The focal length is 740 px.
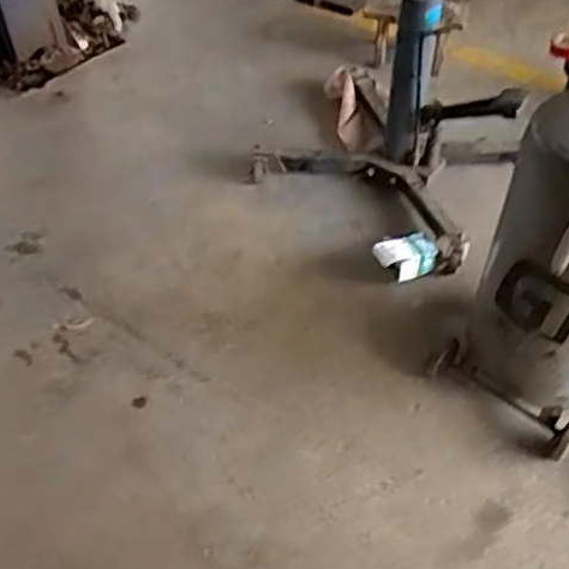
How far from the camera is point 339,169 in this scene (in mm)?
2252

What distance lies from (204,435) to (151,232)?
0.703 metres

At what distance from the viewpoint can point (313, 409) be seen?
1.712 meters

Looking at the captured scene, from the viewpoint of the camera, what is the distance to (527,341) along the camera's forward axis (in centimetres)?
149.9

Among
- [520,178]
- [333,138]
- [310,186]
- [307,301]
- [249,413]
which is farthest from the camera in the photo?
[333,138]

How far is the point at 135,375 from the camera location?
5.917 feet

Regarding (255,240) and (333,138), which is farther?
(333,138)

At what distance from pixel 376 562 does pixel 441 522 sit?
0.552 ft

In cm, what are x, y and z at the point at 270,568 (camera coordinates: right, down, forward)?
(-2.9, 57.2, 145.2)

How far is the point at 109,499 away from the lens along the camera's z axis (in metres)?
1.576

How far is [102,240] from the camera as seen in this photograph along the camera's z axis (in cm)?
214.1

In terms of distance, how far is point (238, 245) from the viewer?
6.950 ft

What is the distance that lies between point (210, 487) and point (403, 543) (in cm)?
43.3

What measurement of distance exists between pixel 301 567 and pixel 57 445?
2.029ft

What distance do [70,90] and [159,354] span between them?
1.294 metres

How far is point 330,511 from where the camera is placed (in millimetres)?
1532

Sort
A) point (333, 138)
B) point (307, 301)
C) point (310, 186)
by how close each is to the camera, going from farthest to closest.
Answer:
1. point (333, 138)
2. point (310, 186)
3. point (307, 301)

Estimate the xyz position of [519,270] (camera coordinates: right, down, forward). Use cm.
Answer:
(45.7, -2.7, 142.6)

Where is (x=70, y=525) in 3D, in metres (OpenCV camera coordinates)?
(-0.447, 0.503, 1.536)

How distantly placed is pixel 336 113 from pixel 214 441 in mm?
1323

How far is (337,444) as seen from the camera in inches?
65.14

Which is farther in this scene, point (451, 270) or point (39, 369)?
point (451, 270)

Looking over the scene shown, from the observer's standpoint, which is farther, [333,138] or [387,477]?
[333,138]
